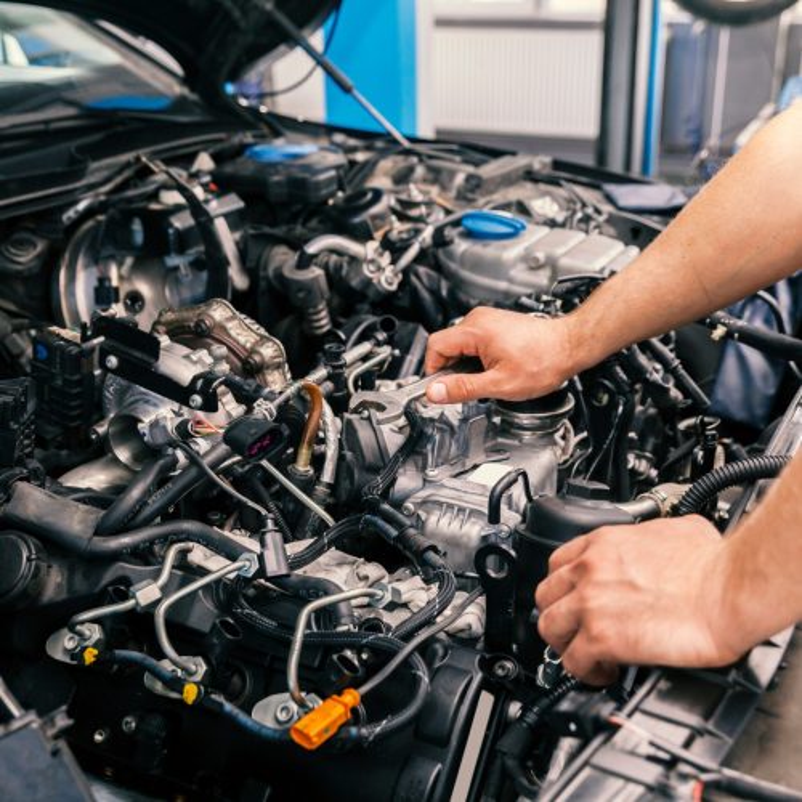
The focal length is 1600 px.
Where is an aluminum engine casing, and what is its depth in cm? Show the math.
Position in the image: (461, 462)
Endpoints: (348, 456), (558, 465)
Size in pixels = sqrt((558 - 348)**2 + (465 - 456)**2) = 210 px
Physical size ~ 19.3 cm
Depth = focal length * physical size / size in pixels = 1600 * 19.3 / 210 = 147.0 cm
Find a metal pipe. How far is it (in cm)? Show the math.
Position in the image: (132, 600)
Endpoints: (69, 629), (193, 547)
Size in pixels = sqrt((193 - 69)**2 + (629 - 547)**2) = 149 px
Physical size ~ 12.1 cm
Depth = focal length * physical size / size in pixels = 1600 * 12.1 / 149 = 129.9 cm
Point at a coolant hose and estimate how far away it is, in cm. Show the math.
Position in the image: (730, 480)
Endpoints: (677, 506), (789, 457)
Size in pixels = sqrt((789 - 677)**2 + (506 - 457)**2) = 122 px
Physical size ~ 9.9 cm
Depth = focal length * physical size / size in pixels = 1600 * 9.9 / 122 = 129.8 cm
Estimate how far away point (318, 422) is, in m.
1.460
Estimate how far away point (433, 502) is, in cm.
141.8
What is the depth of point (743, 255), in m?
1.469
